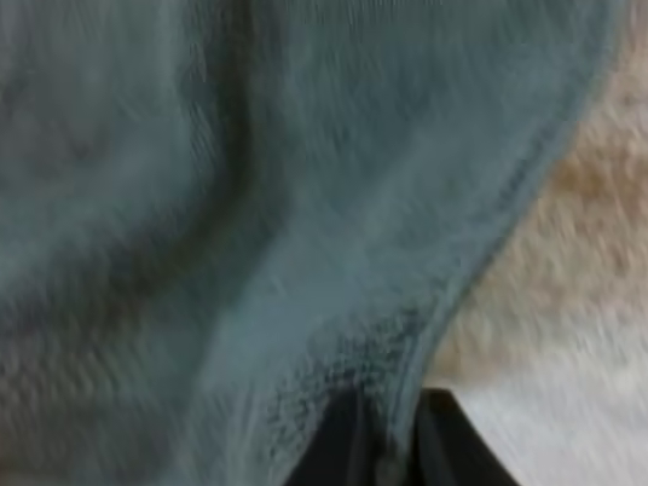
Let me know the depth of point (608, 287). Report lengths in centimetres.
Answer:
21.5 centimetres
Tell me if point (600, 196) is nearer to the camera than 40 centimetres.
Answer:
yes
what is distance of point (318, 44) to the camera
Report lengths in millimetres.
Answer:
246 millimetres
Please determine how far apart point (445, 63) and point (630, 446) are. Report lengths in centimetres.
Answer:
12.7 centimetres
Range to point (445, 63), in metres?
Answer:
0.224 metres
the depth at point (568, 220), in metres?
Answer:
0.219 metres
